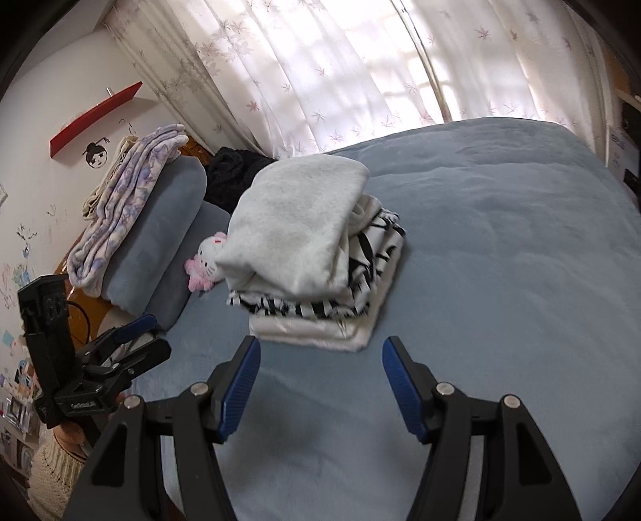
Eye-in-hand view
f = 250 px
- Say the depth of the spot at column 304, row 255. Report lengths in metres. Tell me briefly.
- It's 0.339m away.
- How far does the camera sit from the spot at column 331, row 423? Report lengths in metres. Tell me briefly.
- About 0.346m.
- how far apart the spot at column 371, row 176 and the spot at column 332, row 348
Report lengths in metres. Tell me briefly.
- About 0.588m.
